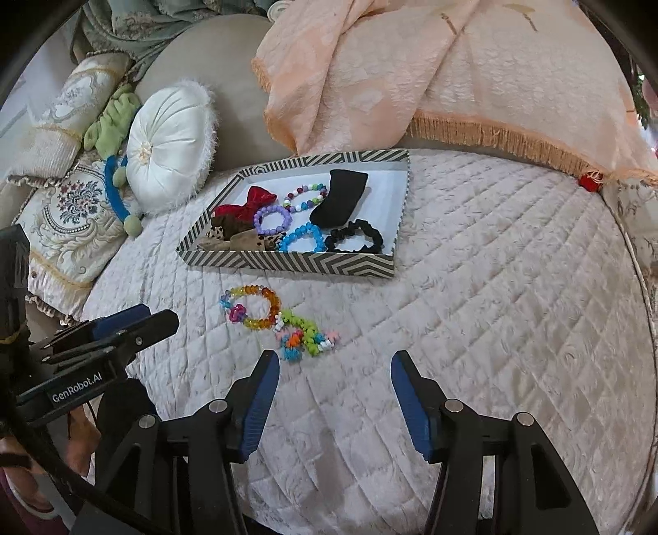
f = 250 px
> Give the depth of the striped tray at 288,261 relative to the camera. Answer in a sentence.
The camera is separated from the striped tray at 288,261 by 27.5 cm.
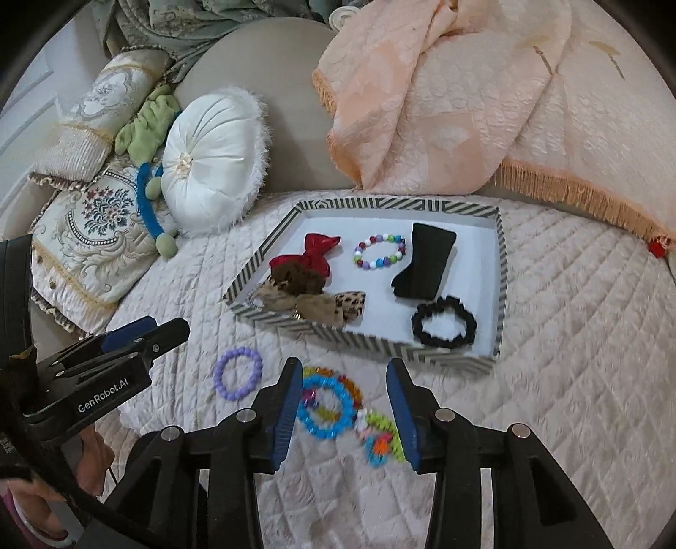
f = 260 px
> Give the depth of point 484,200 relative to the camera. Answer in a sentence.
The camera is separated from point 484,200 by 36.9 cm.
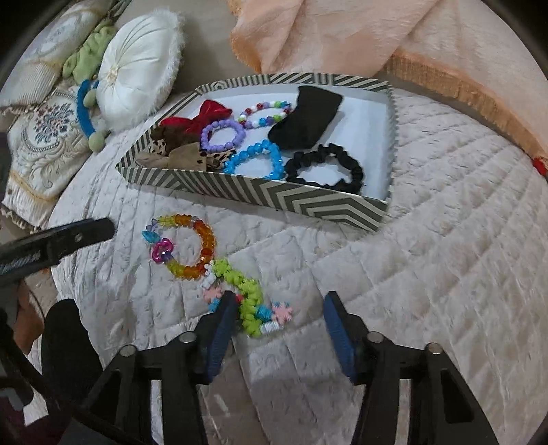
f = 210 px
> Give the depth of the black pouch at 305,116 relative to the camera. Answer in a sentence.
The camera is separated from the black pouch at 305,116 by 17.5 cm.
